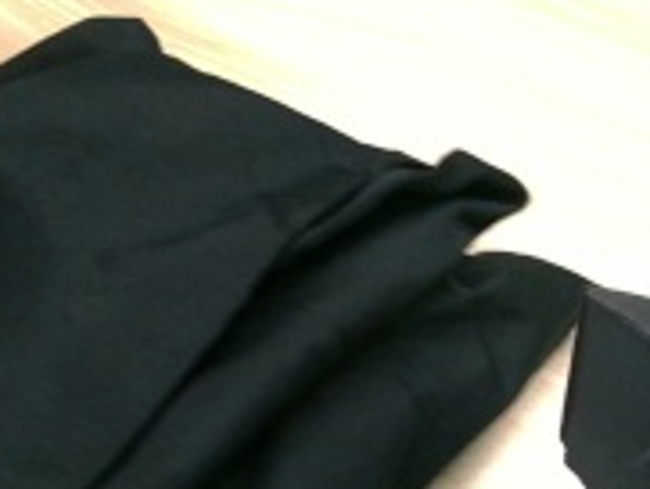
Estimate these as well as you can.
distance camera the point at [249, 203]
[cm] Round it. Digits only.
21
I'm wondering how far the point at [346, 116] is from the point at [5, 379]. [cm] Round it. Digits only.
16
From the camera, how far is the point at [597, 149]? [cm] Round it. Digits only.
28
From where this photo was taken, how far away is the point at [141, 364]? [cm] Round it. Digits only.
17
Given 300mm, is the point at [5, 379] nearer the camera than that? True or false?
true
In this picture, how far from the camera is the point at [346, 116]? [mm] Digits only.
290
